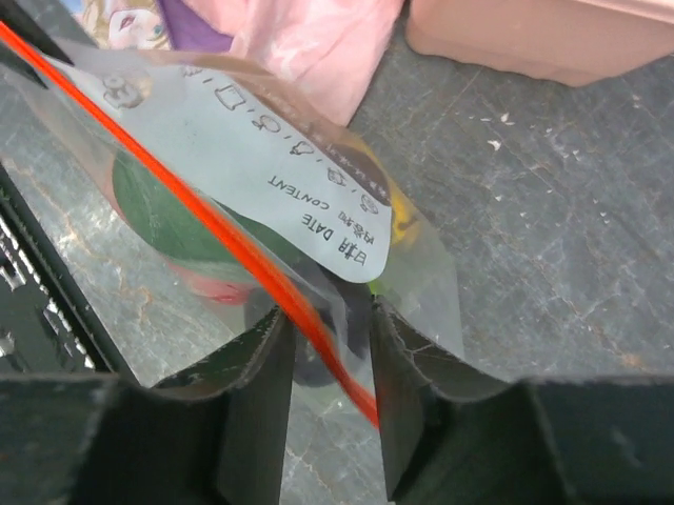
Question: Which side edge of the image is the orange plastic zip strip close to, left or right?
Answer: left

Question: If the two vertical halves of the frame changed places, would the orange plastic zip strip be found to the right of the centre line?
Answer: yes

